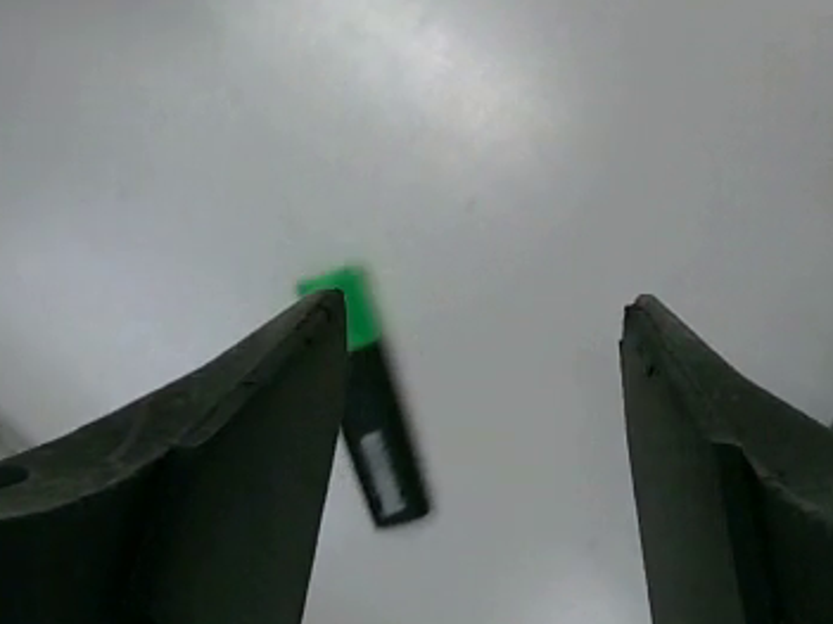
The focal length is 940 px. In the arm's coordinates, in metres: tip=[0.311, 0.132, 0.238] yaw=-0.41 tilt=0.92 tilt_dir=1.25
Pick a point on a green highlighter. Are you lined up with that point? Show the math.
Green highlighter: at (378, 430)
Spot straight below the gripper: (569, 267)
Error right in the picture ≈ -0.074 m
Error up in the picture ≈ -0.065 m
Picture right, in the arm's axes = (cos(yaw), sin(yaw)) = (cos(-0.41), sin(-0.41)) = (0.917, -0.399)
Picture up, in the arm's axes = (-sin(yaw), cos(yaw)) = (0.399, 0.917)
Move = error right · picture right + error up · picture up = -0.074 · (0.917, -0.399) + (-0.065) · (0.399, 0.917) = (-0.094, -0.030) m
New position = tip + move = (0.311, 0.132) + (-0.094, -0.030) = (0.217, 0.102) m
Length of the move = √((-0.094)² + (-0.030)²) = 0.099 m
Lined up (within 0.02 m)? 0.099 ≥ 0.02, so no
